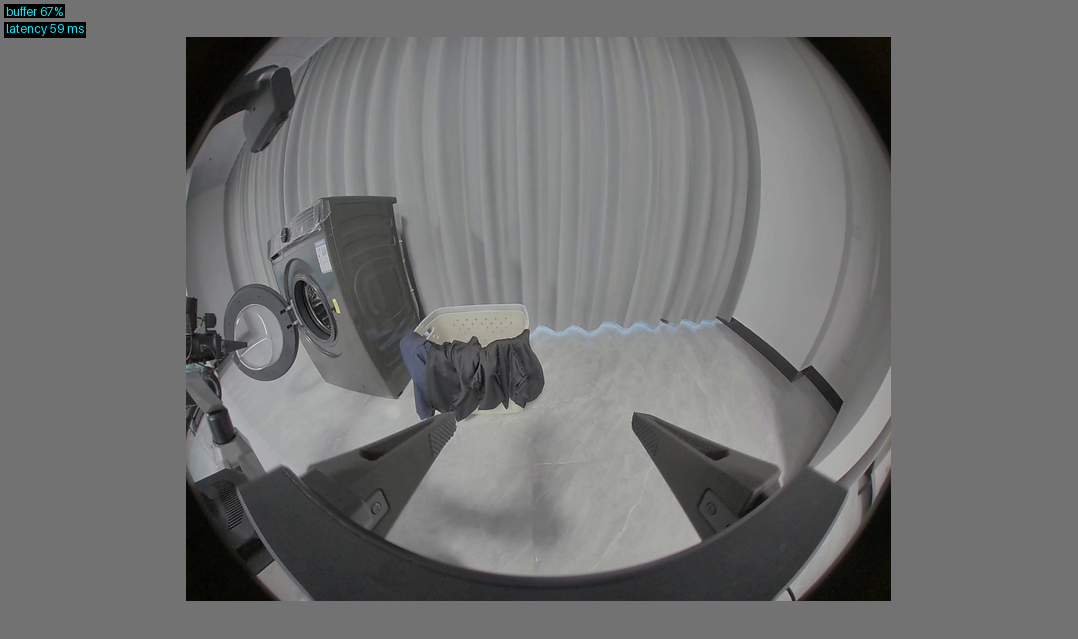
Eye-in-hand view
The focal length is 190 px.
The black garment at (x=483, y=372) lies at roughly 52 cm from the camera.
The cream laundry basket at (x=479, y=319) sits 76 cm from the camera.
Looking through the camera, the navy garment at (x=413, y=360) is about 48 cm away.
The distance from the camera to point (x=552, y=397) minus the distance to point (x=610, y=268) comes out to -23 cm.
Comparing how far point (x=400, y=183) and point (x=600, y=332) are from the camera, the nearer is point (x=400, y=183).
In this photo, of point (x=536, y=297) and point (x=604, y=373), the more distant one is point (x=536, y=297).
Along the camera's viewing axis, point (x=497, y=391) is 54 cm out.
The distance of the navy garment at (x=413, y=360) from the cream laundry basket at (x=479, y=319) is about 32 cm.
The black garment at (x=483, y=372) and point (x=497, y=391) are 7 cm apart.
